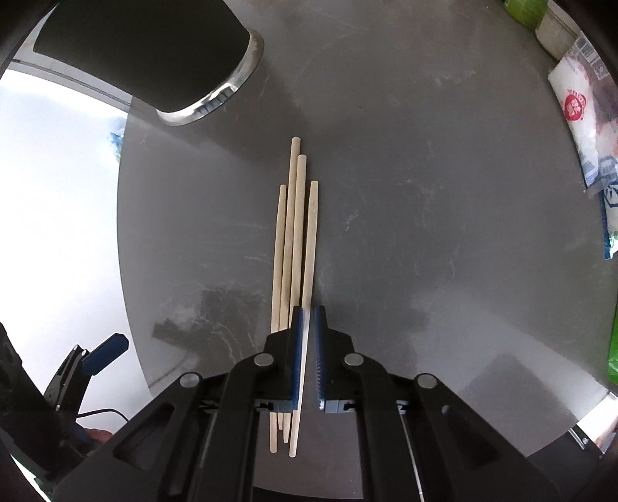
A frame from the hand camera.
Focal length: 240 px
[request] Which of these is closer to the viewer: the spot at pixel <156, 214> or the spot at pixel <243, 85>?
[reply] spot at pixel <243, 85>
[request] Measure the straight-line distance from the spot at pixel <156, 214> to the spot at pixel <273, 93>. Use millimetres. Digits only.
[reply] 133
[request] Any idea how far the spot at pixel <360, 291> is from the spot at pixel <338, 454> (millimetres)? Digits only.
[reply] 129
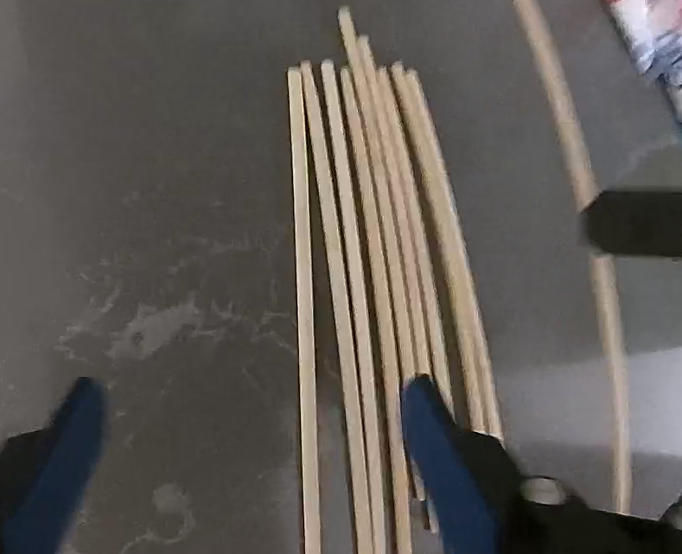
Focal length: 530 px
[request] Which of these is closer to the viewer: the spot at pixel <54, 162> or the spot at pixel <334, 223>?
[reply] spot at pixel <54, 162>
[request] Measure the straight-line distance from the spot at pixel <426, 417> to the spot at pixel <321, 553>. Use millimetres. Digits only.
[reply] 87
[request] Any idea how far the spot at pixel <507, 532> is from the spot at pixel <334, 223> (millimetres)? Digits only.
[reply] 129
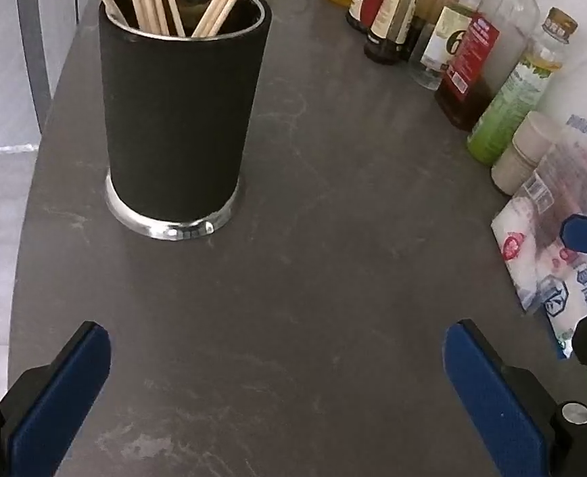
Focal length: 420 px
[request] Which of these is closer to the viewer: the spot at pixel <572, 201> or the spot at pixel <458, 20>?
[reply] spot at pixel <572, 201>
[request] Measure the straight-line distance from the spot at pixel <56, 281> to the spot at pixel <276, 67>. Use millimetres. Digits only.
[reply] 362
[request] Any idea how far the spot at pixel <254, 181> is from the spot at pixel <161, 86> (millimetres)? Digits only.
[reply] 164
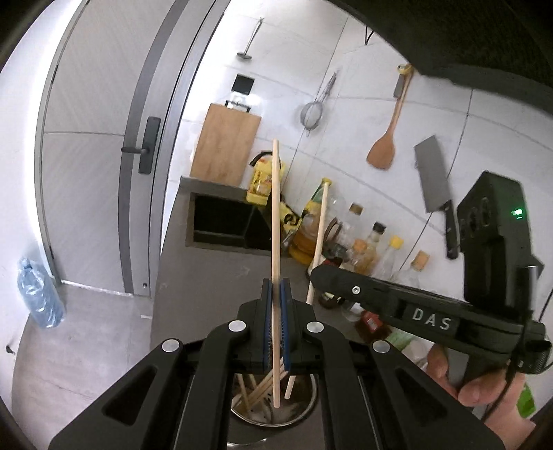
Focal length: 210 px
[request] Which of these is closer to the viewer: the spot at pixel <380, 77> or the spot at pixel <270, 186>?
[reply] spot at pixel <380, 77>
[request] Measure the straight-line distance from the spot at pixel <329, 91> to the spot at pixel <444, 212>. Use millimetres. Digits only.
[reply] 785
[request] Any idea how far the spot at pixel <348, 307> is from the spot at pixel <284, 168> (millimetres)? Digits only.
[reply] 802
